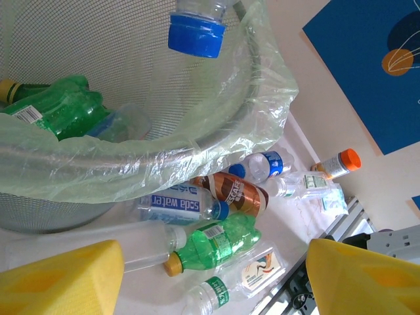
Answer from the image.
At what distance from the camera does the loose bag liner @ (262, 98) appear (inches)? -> I'd say 7.0 in.
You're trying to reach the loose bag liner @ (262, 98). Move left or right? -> The loose bag liner @ (262, 98)? right.
